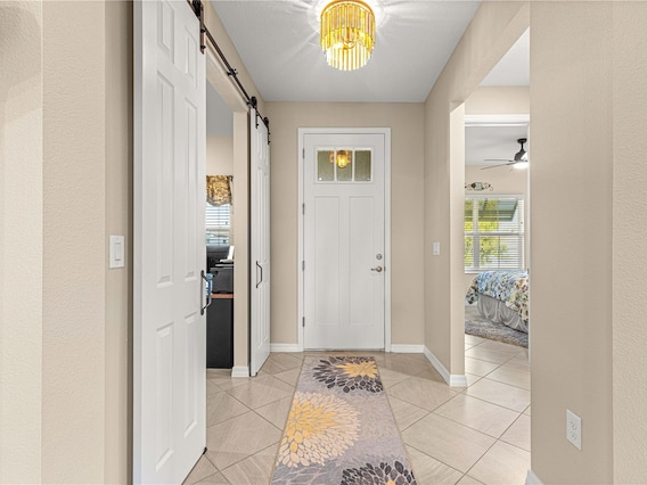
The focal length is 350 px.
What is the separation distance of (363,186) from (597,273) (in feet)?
8.93

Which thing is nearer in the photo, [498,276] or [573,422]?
[573,422]

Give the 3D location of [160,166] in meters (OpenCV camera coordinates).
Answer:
(-0.67, -0.31, 1.48)

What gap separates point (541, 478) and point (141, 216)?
200 centimetres

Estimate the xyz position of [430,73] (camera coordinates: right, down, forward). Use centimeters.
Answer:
(94, -149, 306)

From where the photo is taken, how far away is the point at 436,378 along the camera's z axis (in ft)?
9.80

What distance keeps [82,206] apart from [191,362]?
3.55 feet

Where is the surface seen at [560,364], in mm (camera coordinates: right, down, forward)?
(956, 492, 1376)

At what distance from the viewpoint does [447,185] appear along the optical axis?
2942 mm

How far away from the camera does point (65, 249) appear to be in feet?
3.00

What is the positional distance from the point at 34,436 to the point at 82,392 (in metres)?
0.14

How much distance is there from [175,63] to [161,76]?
0.56ft

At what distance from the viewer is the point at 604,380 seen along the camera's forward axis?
1.13 m

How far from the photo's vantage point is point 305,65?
2.95 metres

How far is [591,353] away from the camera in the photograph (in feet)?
3.92

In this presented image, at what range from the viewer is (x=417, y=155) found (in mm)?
3695

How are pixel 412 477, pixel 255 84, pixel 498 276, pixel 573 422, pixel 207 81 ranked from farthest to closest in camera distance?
pixel 498 276 → pixel 255 84 → pixel 207 81 → pixel 412 477 → pixel 573 422

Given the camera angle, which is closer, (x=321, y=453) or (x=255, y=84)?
(x=321, y=453)

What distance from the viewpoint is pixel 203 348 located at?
76.8 inches

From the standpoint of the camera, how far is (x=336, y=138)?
12.3 ft

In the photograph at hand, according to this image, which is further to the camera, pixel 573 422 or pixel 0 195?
pixel 573 422

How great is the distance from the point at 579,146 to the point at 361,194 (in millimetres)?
2543

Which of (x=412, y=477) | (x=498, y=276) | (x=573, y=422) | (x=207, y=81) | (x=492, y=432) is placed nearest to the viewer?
(x=573, y=422)
